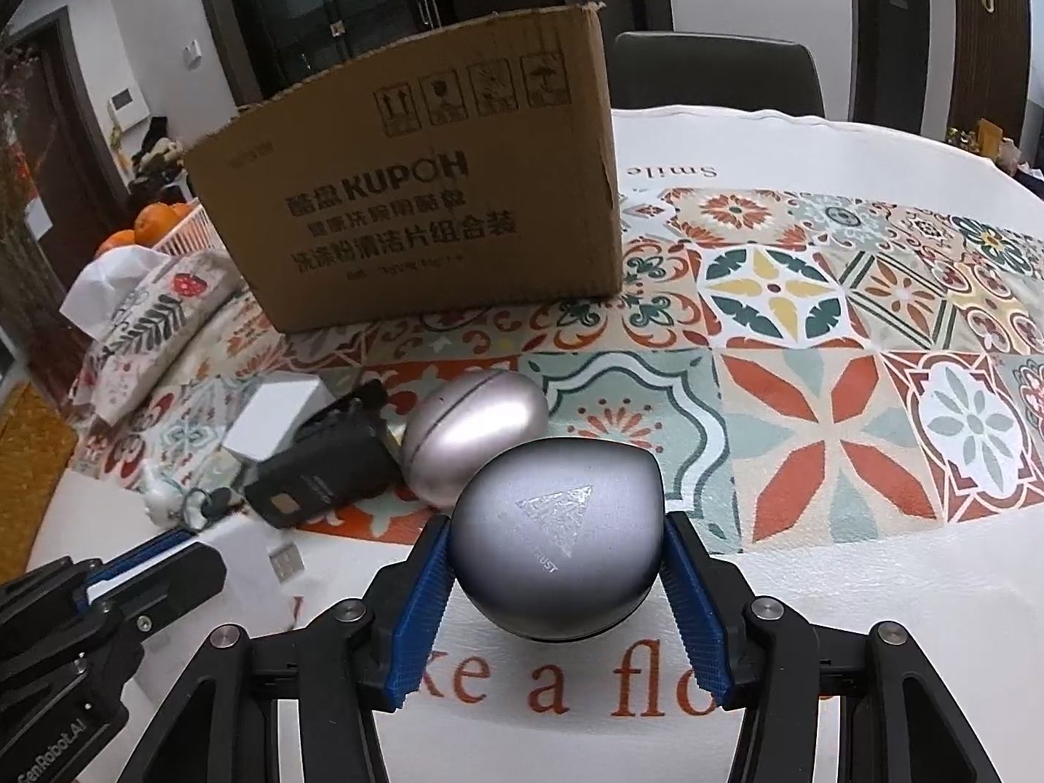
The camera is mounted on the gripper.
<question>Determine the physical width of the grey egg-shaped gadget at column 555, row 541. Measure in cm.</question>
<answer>5 centimeters</answer>
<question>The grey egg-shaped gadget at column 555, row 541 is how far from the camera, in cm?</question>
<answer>10 centimeters</answer>
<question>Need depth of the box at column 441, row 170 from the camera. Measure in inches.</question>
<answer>7 inches</answer>
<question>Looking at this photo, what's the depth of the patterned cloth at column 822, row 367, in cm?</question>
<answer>18 centimeters</answer>
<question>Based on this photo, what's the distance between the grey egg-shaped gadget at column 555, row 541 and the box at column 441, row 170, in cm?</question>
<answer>17 centimeters</answer>
